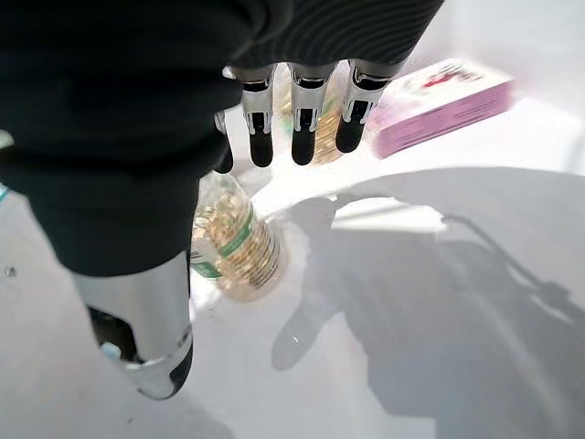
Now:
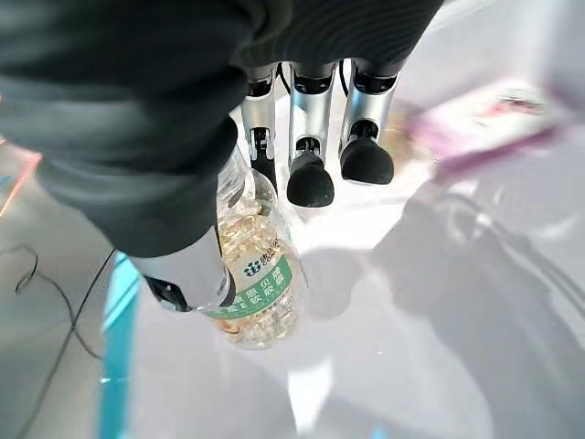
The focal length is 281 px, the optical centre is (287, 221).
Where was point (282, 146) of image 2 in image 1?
hidden
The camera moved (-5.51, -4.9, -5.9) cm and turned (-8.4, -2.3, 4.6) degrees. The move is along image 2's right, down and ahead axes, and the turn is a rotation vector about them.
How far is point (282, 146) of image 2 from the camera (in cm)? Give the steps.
Match in image 1: hidden, so can't triangulate
Depth by eye: about 32.1 cm
